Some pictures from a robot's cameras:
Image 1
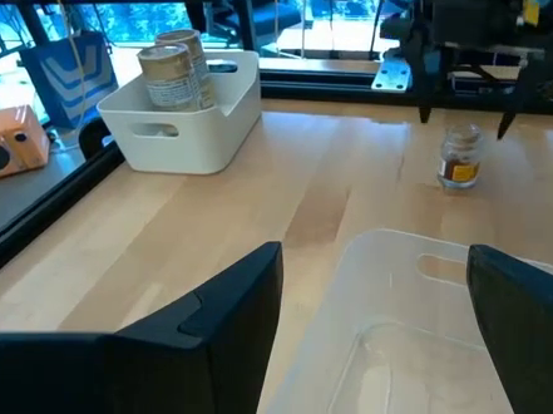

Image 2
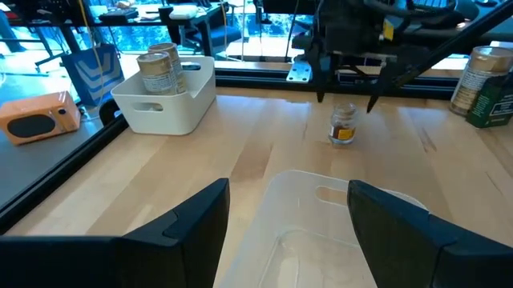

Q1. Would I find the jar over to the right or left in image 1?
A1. right

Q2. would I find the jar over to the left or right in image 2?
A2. right

